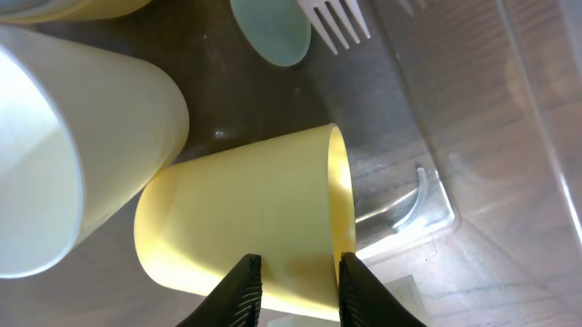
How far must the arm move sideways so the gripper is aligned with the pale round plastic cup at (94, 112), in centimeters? About 5.0cm left.
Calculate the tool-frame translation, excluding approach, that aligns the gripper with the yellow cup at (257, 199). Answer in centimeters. It's 1.0cm left and 2.3cm up.
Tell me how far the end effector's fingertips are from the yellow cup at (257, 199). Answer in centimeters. About 2.6cm.
